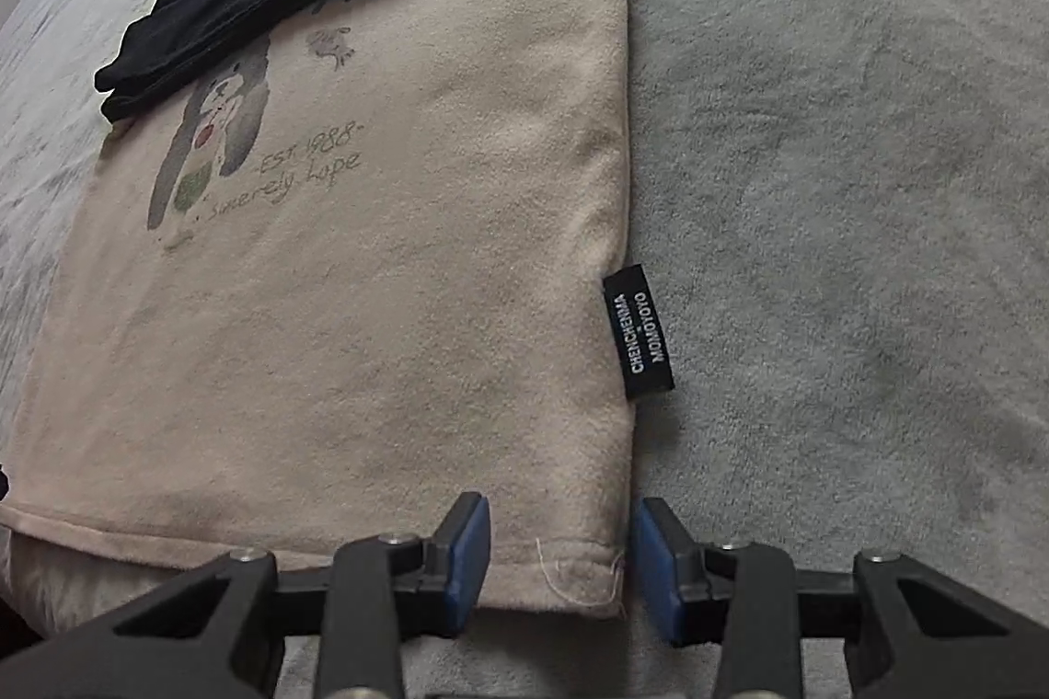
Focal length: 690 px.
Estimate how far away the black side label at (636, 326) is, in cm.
18.6
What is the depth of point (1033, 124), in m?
0.157
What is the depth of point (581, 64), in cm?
22.6
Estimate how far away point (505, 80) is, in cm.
24.3
